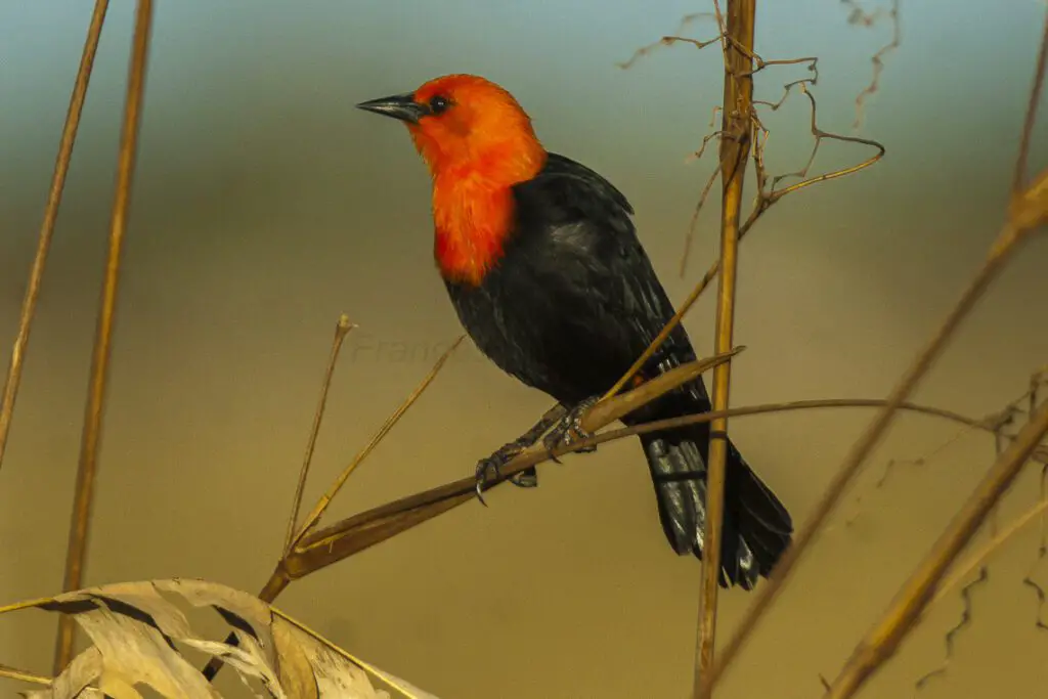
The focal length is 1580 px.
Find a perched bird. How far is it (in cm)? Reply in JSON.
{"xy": [571, 301], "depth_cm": 52.4}
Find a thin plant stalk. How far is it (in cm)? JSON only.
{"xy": [315, 427], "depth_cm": 38.7}
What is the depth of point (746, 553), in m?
0.507
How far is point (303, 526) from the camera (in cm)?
38.4
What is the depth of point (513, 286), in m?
0.521
